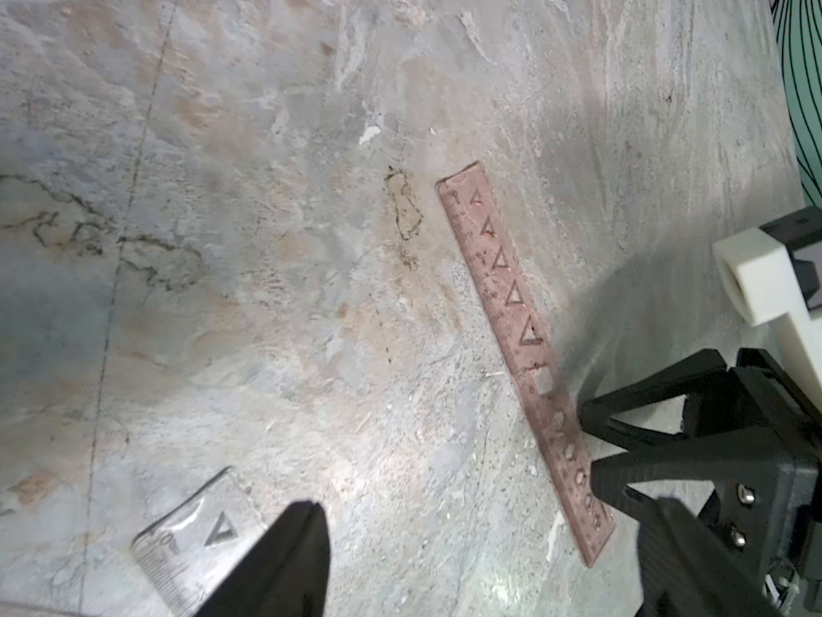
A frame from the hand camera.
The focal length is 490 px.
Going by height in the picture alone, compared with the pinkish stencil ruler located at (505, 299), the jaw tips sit lower.
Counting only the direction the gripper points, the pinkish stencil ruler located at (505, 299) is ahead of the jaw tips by 14 cm.
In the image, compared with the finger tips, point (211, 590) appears lower.
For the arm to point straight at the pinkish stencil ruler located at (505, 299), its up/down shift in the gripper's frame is 4 cm down.
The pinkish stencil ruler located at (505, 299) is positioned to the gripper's right.
